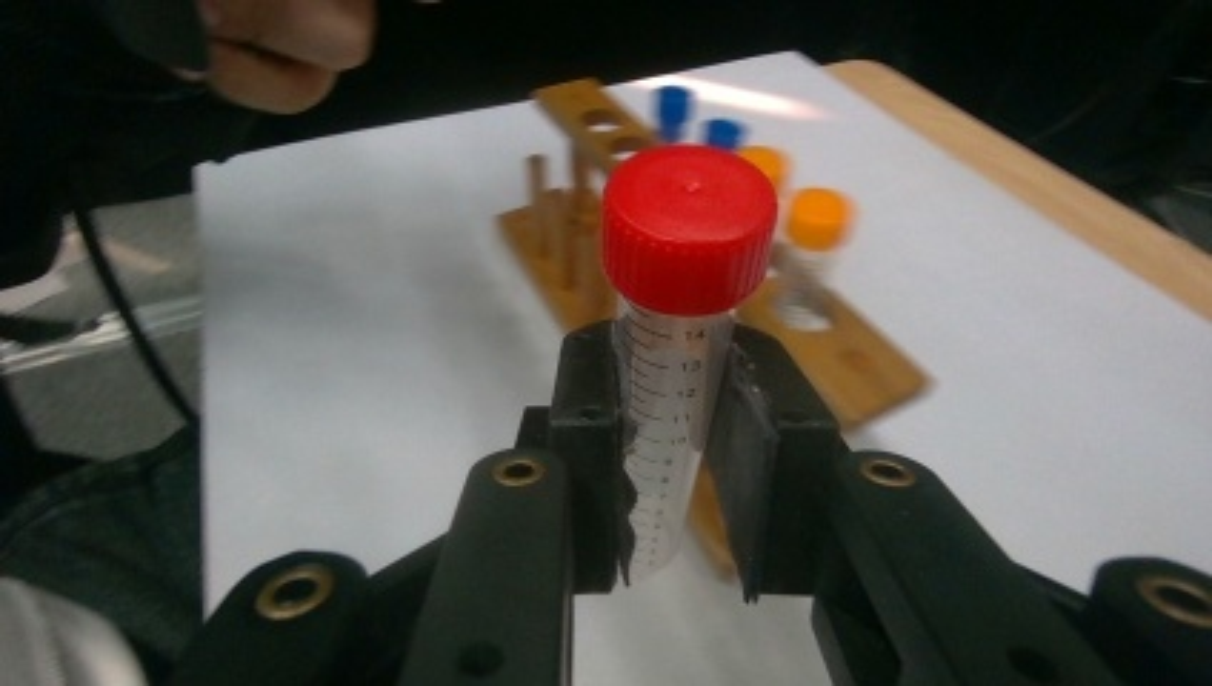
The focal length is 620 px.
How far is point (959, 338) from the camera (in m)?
0.329
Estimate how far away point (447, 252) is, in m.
0.371
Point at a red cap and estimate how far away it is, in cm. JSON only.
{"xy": [687, 195], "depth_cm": 6.0}
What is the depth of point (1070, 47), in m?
1.201
